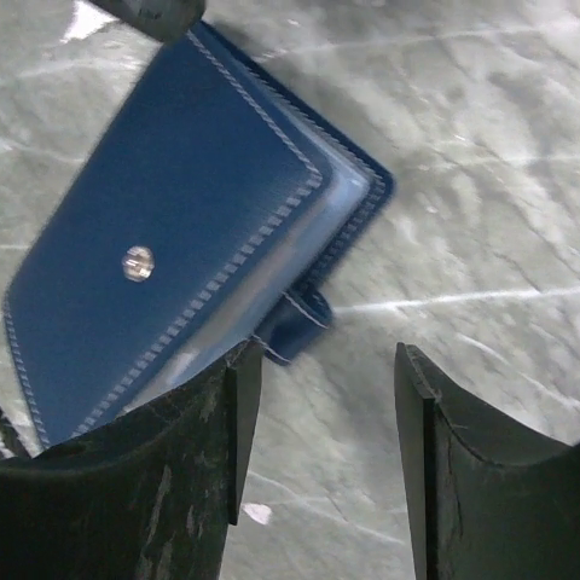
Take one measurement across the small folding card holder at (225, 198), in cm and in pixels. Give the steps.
Real size: about 8.2 cm
Edge pixels: (66, 195), (300, 350)
Size in the image = sqrt((300 - 66)^2 + (350 - 195)^2) = 281 px
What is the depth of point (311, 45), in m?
0.152
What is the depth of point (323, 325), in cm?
16.4
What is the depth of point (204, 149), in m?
0.126
